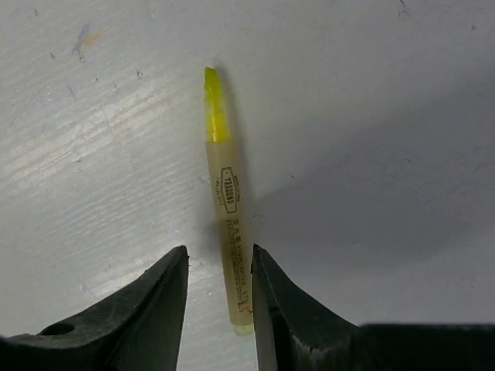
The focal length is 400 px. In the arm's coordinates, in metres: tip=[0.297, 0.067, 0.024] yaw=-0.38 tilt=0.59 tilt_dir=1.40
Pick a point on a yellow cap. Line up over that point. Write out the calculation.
Yellow cap: pixel (218, 134)
Spot straight below the gripper: (223, 248)
Gap right in the image: about -0.001 m
Gap up in the image: about 0.045 m
Image right, in the arm's axes = (cos(yaw), sin(yaw)) = (cos(-0.38), sin(-0.38)) = (0.929, -0.371)
Image up, in the arm's axes = (-sin(yaw), cos(yaw)) = (0.371, 0.929)
Move = gap right * image right + gap up * image up = -0.001 * (0.929, -0.371) + 0.045 * (0.371, 0.929) = (0.016, 0.042) m
New position = tip + move = (0.297, 0.067) + (0.016, 0.042) = (0.313, 0.109) m
Distance to move = sqrt(0.016^2 + 0.042^2) = 0.045 m
Lined up before moving (within 0.02 m)? 0.045 >= 0.02, so no
